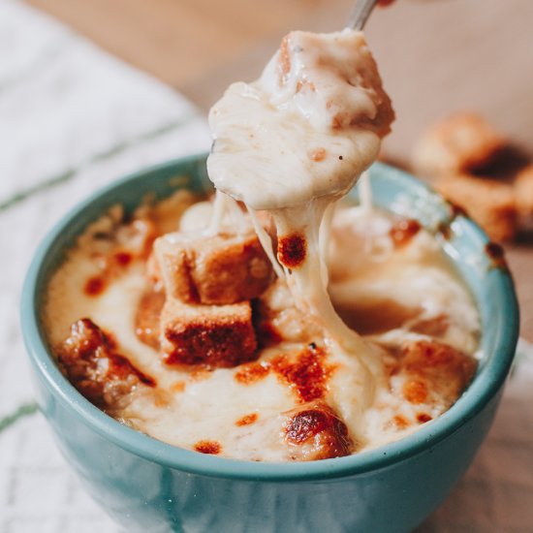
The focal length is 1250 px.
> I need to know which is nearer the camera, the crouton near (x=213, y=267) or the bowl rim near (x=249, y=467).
The bowl rim is in front.
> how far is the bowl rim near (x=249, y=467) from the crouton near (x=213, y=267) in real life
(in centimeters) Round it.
My estimate is 6 cm.
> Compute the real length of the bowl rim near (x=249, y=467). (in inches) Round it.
Best guess, 4 in.
